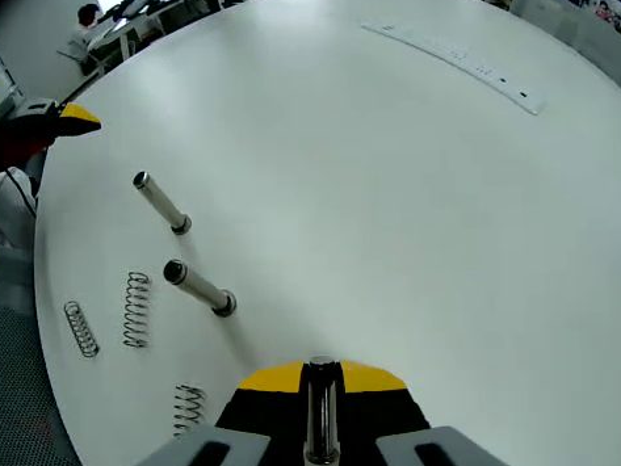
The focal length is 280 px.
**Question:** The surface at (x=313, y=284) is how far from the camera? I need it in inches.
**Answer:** 6.5 in

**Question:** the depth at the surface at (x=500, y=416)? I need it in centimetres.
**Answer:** 10.7 cm

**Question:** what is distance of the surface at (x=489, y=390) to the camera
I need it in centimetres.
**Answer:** 11.7 cm

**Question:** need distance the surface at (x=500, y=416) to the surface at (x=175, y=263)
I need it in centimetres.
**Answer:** 19.7 cm

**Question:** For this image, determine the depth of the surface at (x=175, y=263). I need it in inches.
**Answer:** 4.5 in

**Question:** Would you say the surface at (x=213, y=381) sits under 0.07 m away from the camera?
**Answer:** no

